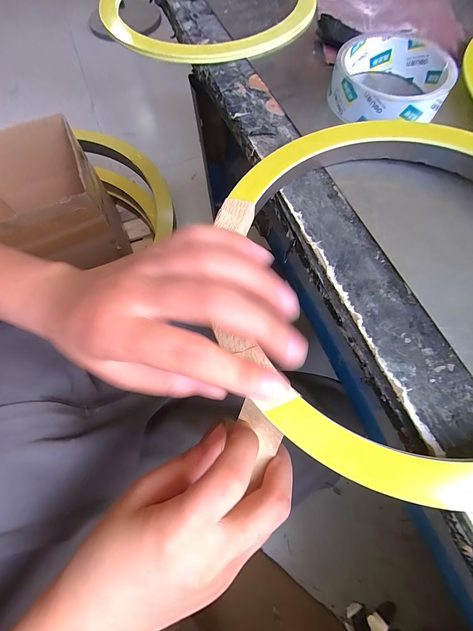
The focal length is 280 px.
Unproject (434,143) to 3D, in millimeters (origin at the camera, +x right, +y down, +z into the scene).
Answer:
(134, -116, 188)

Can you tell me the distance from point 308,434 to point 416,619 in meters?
0.94

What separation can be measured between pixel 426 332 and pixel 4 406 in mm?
324

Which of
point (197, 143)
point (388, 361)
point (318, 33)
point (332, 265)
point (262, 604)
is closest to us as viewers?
point (388, 361)

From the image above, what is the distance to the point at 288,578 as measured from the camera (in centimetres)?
70.4

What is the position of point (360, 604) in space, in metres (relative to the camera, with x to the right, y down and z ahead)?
(0.306, 0.714, 0.688)

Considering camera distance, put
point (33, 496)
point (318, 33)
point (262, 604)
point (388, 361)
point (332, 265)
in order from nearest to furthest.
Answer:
1. point (388, 361)
2. point (332, 265)
3. point (33, 496)
4. point (318, 33)
5. point (262, 604)

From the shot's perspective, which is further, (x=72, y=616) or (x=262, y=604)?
(x=262, y=604)

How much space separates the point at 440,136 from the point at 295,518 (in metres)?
0.88

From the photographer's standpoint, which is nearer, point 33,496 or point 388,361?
point 388,361

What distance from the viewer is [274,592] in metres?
0.69

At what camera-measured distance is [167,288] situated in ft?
0.43

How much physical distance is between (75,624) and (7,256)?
232 mm

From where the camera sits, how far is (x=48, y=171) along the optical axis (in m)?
0.77

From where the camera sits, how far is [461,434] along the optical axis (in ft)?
0.45

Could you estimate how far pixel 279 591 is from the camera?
0.69m

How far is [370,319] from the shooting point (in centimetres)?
16.1

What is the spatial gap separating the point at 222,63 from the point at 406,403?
12.26 inches

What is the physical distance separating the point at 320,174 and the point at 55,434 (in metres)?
0.31

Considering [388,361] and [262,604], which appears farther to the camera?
[262,604]

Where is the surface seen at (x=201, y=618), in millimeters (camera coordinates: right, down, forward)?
(-87, 753, 692)

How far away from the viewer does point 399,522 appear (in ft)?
2.38

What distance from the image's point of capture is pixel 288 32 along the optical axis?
0.27 metres
